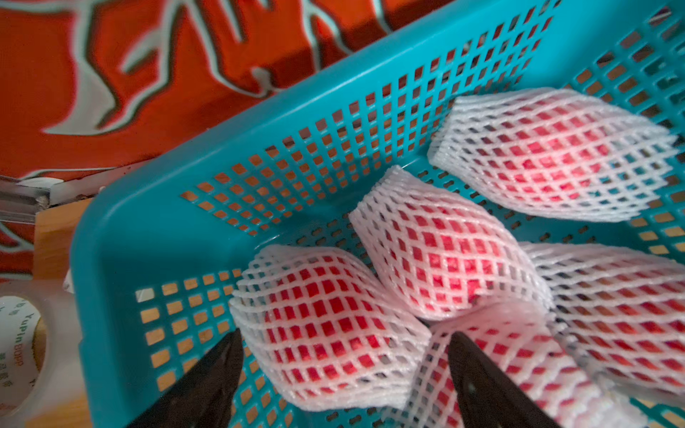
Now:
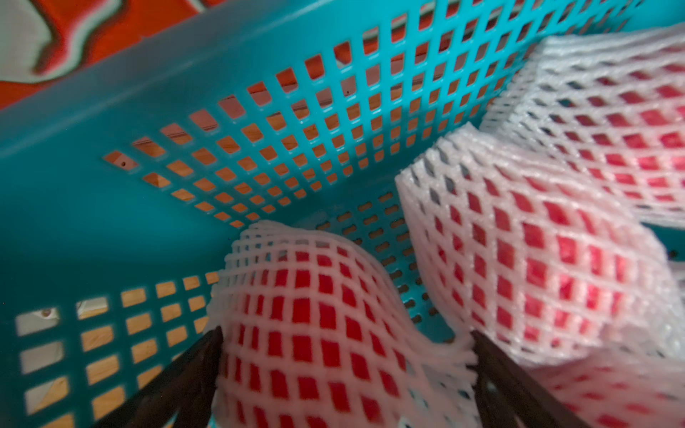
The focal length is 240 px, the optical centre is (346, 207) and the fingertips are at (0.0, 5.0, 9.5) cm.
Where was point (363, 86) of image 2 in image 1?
[336, 138]
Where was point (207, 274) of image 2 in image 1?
[233, 270]
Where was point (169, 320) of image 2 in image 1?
[212, 299]
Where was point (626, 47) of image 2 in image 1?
[500, 106]
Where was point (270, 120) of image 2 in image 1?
[278, 164]
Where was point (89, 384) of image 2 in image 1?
[174, 333]
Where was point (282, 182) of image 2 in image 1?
[286, 201]
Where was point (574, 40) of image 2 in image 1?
[472, 100]
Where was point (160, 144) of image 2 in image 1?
[212, 184]
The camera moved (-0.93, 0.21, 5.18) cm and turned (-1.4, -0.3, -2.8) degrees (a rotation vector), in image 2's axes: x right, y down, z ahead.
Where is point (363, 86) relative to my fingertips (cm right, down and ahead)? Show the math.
In image 1: (336, 138)
Lens distortion: small
Without the rotation = (336, 138) rotated by (1.4, 0.3, 2.8) degrees = (341, 131)
Disparity in y = 131 − 86 = 45 px
Pixels from centre = 131 − 207 = -76 px
Depth = (focal length × move down − pixels from centre × move ahead) ÷ disparity = (240 × 0.21 − (-76) × 5.18) ÷ 45 = (50.4 − (-393.68)) ÷ 45 = 444.08 ÷ 45 = 9.9 cm
Right of the camera ≈ 0.7 cm
Down from the camera ≈ -4.6 cm
Offset = (right, down, depth) − fingertips = (0.7, -4.6, 9.9) − (0.0, 5.0, 9.5) = (0.7, -9.6, 0.4) cm
Between the fingers? no
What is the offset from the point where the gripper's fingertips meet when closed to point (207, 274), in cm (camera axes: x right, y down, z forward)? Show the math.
In image 1: (233, 270)
Lens distortion: small
Without the rotation = (233, 270) rotated by (1.4, 0.3, 2.8) degrees = (232, 258)
Disparity in x = 232 − 207 = 25 px
Pixels from centre = 232 − 346 = -114 px
Depth = (focal length × move right − pixels from centre × move ahead) ÷ disparity = (240 × (-0.93) − (-114) × 5.18) ÷ 25 = (-223.2 − (-590.52)) ÷ 25 = 367.32 ÷ 25 = 14.7 cm
Right of the camera ≈ -8.6 cm
Down from the camera ≈ 3.9 cm
Offset = (right, down, depth) − fingertips = (-8.6, 3.9, 14.7) − (0.0, 5.0, 9.5) = (-8.6, -1.1, 5.2) cm
Between the fingers? no
